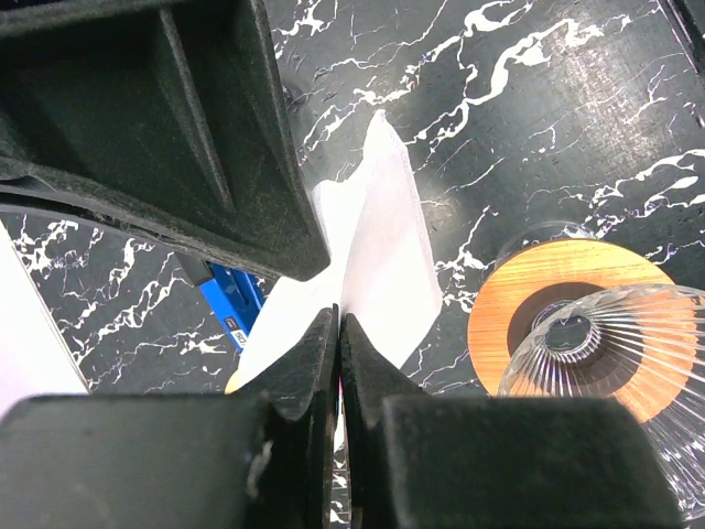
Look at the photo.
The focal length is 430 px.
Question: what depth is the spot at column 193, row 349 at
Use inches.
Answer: 19.2 in

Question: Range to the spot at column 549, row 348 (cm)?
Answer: 21.7 cm

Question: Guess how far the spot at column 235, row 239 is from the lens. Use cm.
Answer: 11.1 cm

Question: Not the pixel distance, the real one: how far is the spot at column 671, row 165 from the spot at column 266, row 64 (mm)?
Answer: 316 mm

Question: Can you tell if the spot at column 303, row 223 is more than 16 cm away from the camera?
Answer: no

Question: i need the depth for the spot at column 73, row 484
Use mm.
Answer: 30 mm

